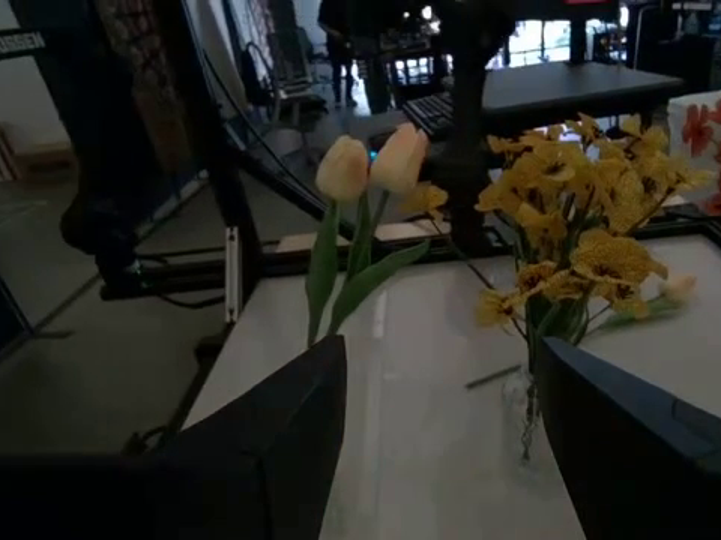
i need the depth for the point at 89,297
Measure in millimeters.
It's about 2764 mm away.
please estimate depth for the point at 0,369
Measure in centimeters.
Close to 227.4 cm.
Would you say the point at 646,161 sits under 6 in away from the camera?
no
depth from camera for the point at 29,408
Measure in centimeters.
It's 199.0 cm away.
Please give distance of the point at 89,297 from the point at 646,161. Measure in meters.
About 3.002 m, straight-line.
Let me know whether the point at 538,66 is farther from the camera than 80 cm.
yes
